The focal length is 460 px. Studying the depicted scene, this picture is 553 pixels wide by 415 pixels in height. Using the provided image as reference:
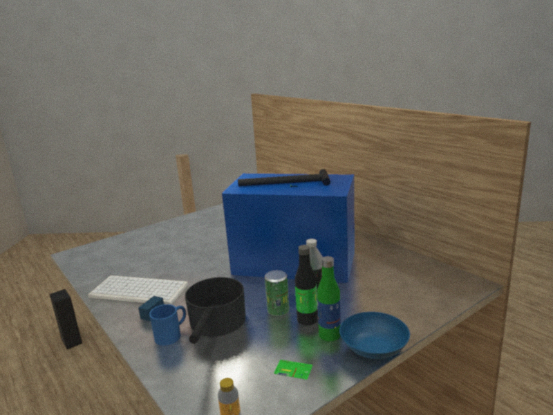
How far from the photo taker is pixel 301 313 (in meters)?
1.309

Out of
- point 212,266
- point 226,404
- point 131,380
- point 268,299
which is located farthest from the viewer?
point 131,380

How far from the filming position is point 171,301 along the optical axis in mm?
1461

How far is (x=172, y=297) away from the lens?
1.479 m

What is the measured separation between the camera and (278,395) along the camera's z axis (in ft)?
3.513

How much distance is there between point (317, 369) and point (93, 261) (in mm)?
1061

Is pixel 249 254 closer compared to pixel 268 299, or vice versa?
pixel 268 299

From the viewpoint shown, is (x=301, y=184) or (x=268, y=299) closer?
(x=268, y=299)

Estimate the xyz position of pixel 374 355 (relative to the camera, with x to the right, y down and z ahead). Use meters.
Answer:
(0.235, 0.355, 1.115)

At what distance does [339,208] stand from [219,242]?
2.088 ft

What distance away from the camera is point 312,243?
1.366 m

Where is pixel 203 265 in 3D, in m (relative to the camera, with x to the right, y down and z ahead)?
(-0.268, 0.212, 1.708)

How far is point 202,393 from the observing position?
1.090 metres

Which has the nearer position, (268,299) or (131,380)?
(268,299)

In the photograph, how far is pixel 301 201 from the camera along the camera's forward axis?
4.788 feet

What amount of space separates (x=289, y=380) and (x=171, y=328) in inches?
14.30

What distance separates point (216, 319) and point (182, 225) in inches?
34.84

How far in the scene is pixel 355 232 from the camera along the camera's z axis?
6.226ft

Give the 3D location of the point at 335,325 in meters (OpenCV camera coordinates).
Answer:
(0.157, 0.312, 1.229)

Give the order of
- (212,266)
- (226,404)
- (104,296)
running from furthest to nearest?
(212,266) → (104,296) → (226,404)

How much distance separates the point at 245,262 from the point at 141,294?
13.94 inches

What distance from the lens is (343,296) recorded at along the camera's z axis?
144.8 cm

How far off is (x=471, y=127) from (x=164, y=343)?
1.089 meters
